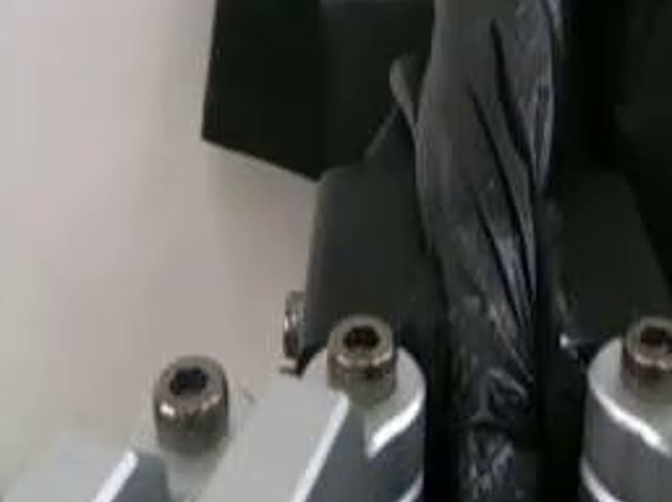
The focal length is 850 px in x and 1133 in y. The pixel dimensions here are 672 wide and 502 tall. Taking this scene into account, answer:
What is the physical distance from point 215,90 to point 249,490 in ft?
0.993

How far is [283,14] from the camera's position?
13.41 inches

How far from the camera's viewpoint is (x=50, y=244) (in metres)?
0.431

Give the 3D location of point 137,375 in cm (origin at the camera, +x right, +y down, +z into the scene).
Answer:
(-11.0, 5.1, 48.7)

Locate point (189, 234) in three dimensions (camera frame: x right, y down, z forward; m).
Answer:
(-0.075, -0.008, 0.448)

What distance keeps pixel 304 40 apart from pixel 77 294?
0.598ft

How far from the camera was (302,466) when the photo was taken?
0.260ft

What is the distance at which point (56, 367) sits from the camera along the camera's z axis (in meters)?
0.471

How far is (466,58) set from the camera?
11.2cm

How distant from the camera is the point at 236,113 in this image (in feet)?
1.210

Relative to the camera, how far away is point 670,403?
8.9 cm

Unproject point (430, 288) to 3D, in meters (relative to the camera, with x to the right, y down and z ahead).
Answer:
(0.012, 0.003, 0.105)

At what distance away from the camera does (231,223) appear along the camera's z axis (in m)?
0.450

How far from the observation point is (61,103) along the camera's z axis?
15.45 inches
